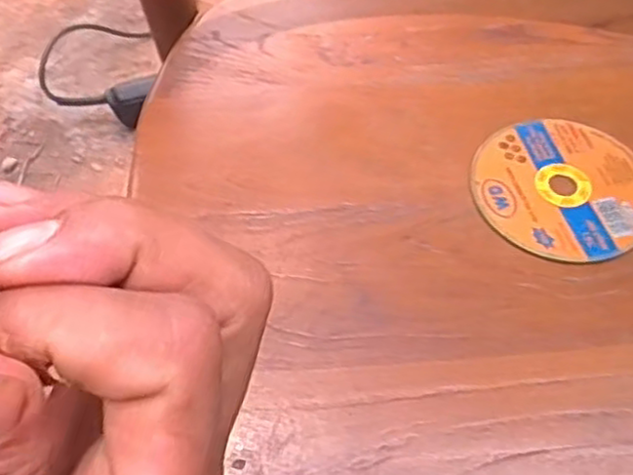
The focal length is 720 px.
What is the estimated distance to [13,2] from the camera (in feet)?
3.898

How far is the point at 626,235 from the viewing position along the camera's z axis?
14.81 inches

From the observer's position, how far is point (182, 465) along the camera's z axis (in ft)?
0.421

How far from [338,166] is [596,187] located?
0.146 metres

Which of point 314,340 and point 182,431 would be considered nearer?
point 182,431

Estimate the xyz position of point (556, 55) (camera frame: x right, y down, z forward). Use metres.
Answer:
(0.159, -0.121, 0.468)

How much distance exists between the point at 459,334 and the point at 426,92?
0.173m

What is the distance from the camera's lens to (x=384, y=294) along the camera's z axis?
0.354m

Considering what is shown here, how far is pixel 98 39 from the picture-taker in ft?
3.705

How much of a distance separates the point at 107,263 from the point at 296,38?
37.1 centimetres

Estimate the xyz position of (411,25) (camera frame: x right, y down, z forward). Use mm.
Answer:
(64, -144, 486)

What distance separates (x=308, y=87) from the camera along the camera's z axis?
448mm

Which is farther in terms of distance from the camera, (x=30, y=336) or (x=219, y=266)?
(x=219, y=266)

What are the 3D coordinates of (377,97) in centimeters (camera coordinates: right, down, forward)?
(3.8, -8.8, 44.6)

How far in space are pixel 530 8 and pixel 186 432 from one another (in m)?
0.449

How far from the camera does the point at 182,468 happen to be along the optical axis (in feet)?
0.421

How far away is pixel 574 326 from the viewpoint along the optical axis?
0.349 m

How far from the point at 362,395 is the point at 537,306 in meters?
0.103

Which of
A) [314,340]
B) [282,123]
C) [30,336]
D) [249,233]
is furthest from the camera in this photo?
[282,123]

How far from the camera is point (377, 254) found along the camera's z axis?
0.370 metres

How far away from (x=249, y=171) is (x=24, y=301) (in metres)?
0.286

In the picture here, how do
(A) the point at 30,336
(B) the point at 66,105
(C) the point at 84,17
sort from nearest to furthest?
1. (A) the point at 30,336
2. (B) the point at 66,105
3. (C) the point at 84,17

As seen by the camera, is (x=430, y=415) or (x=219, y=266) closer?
(x=219, y=266)
